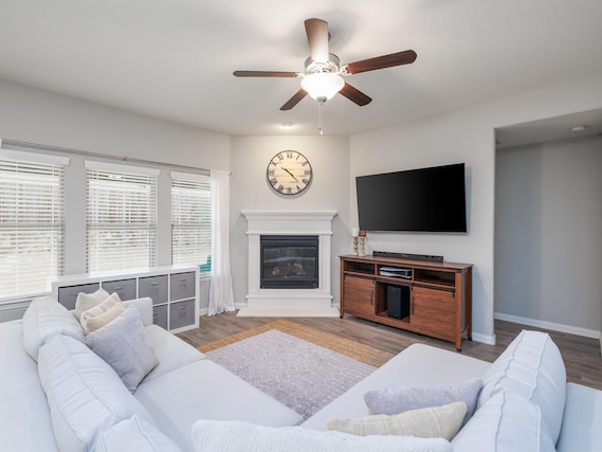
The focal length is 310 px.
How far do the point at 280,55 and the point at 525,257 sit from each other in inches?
158

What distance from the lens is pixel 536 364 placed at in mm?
1196

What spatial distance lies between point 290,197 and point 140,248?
2.25 metres

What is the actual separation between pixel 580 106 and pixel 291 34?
286 centimetres

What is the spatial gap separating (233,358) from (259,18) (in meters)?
2.87

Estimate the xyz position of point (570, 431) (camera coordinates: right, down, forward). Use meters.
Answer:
(0.89, 0.68, 1.04)

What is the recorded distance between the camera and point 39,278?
311 cm

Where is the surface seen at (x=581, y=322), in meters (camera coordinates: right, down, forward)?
(3.38, 1.16, 3.80)

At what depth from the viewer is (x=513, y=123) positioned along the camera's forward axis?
3384 millimetres

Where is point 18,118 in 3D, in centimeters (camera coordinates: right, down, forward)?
(-282, -108, 297)

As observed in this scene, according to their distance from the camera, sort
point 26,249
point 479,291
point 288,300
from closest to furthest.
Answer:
point 26,249 < point 479,291 < point 288,300

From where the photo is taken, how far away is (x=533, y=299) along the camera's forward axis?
13.5 ft

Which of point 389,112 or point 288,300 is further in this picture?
point 288,300

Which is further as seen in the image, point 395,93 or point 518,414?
point 395,93

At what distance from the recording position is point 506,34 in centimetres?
228

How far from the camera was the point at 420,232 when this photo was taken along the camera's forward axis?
4142mm

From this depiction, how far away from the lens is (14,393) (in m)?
1.06

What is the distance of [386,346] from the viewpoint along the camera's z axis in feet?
11.0

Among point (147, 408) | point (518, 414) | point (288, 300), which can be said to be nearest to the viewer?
point (518, 414)

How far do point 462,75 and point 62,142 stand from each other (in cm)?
413

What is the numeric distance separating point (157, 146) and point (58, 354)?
3347mm

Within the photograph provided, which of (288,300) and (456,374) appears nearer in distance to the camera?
(456,374)

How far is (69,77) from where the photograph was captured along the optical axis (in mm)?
2846
